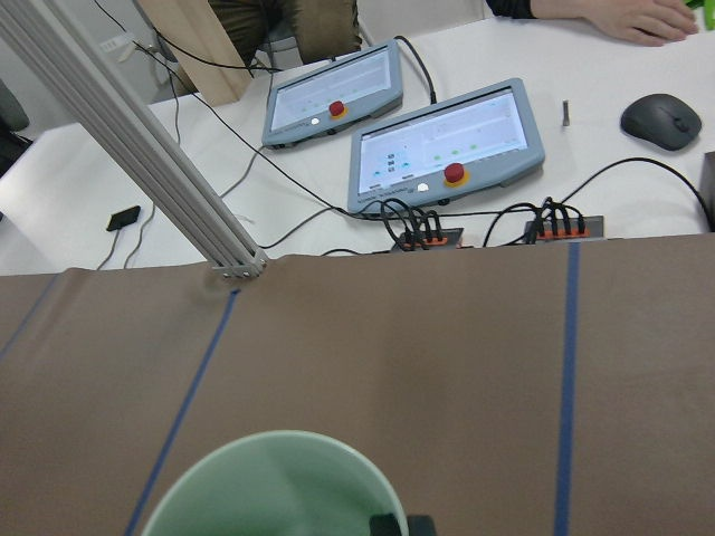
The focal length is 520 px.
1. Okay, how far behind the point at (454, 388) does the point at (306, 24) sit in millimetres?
About 828mm
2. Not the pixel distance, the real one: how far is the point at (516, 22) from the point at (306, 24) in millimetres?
About 547mm
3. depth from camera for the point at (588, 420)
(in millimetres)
About 414mm
